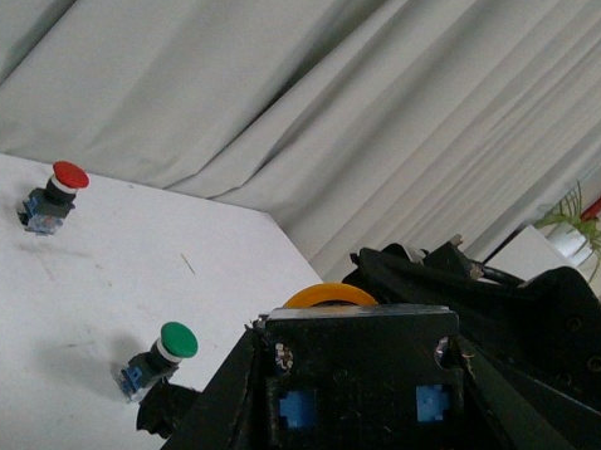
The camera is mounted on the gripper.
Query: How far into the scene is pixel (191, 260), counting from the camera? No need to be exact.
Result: The depth is 72 cm.
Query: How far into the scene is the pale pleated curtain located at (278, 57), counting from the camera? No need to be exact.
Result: The depth is 71 cm.
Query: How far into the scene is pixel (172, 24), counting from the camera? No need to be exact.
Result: The depth is 56 cm.
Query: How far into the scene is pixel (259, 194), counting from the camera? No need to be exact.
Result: The depth is 100 cm.
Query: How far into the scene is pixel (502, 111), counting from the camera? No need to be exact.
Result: The depth is 125 cm.
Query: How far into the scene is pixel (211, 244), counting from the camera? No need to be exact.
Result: The depth is 81 cm.
